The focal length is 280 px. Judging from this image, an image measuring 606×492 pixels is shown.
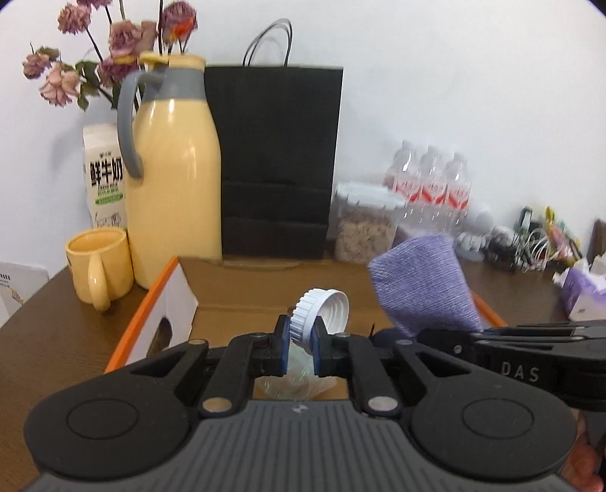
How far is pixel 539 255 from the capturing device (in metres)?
0.535

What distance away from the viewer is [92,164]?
1.123ft

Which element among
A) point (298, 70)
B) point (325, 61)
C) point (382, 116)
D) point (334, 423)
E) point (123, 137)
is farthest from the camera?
point (382, 116)

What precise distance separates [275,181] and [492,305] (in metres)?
0.420

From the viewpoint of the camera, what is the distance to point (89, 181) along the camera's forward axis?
1.145 ft

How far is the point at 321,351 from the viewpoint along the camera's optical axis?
0.100 metres

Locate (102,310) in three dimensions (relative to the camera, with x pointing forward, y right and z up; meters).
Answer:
(0.275, -0.240, -0.070)

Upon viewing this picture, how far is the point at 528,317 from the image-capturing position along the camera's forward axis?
1.170ft

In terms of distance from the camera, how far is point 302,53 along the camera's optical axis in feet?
1.482

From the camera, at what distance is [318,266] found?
1.065 ft

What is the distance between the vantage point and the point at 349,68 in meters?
0.467

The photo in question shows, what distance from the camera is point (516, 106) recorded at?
48.4cm

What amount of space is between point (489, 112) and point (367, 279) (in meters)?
0.537

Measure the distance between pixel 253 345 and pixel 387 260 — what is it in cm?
10.2

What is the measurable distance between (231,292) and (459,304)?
0.823ft

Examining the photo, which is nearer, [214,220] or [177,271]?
[177,271]

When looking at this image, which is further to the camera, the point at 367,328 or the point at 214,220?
the point at 214,220

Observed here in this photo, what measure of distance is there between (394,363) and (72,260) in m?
0.373

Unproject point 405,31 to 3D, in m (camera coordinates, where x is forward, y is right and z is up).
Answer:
(0.428, 0.217, 0.464)

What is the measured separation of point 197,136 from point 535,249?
2.536ft

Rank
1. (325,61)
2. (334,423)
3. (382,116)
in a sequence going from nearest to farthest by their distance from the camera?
(334,423), (325,61), (382,116)

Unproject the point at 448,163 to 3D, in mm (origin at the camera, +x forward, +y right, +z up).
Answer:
(539, 323, 197)
